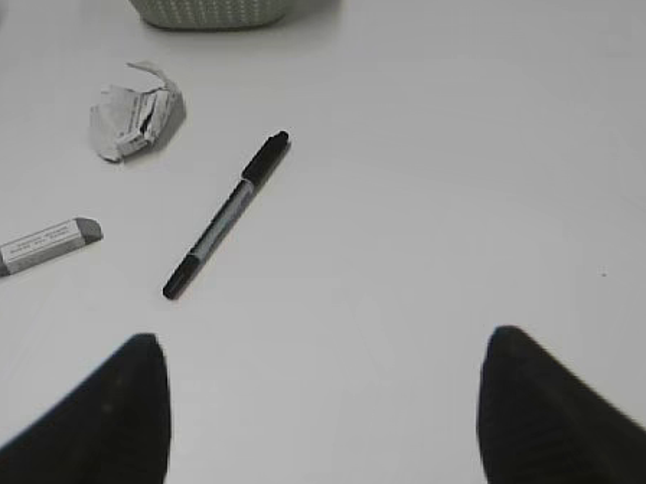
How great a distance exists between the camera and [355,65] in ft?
1.679

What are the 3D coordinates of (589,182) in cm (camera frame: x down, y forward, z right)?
(-3.7, 43.7, 16.5)

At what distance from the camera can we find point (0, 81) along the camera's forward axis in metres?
0.514

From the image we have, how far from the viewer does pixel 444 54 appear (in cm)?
51.5

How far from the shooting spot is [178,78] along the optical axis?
51.1 centimetres

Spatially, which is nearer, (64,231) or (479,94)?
(64,231)

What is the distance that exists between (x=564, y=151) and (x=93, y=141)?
307mm

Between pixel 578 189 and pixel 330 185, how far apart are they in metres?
0.152

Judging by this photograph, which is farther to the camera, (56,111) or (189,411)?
(56,111)

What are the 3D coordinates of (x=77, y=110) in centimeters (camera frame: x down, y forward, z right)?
(-9.1, 49.3, -16.9)

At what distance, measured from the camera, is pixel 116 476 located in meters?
0.095

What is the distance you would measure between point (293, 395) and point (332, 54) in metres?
0.271

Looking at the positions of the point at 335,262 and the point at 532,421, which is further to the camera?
the point at 335,262

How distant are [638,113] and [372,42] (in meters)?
0.192

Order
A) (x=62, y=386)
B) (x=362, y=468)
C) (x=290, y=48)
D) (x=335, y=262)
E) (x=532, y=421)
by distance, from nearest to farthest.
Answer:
(x=532, y=421) → (x=362, y=468) → (x=62, y=386) → (x=335, y=262) → (x=290, y=48)

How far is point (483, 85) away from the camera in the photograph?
0.493 meters

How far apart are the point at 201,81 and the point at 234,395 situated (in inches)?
9.69

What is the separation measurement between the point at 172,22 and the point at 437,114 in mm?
213

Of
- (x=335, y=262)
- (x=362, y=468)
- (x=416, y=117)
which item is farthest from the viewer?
(x=416, y=117)

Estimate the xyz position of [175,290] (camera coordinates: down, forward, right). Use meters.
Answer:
(0.027, 0.393, -0.082)

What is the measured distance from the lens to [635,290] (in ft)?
1.273

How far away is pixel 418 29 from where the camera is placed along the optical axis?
53.4 centimetres

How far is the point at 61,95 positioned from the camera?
0.503 meters
